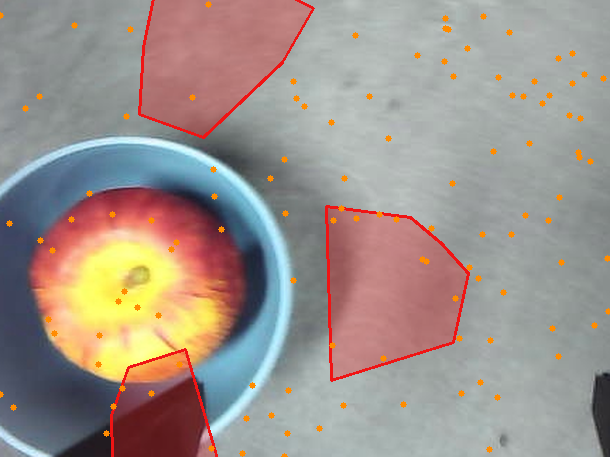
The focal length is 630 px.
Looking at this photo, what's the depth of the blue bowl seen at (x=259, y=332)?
25.9cm

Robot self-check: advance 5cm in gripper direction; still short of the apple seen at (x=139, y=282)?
Yep

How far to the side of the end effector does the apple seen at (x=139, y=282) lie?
Left 9.2cm

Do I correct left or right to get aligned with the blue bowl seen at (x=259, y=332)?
Left

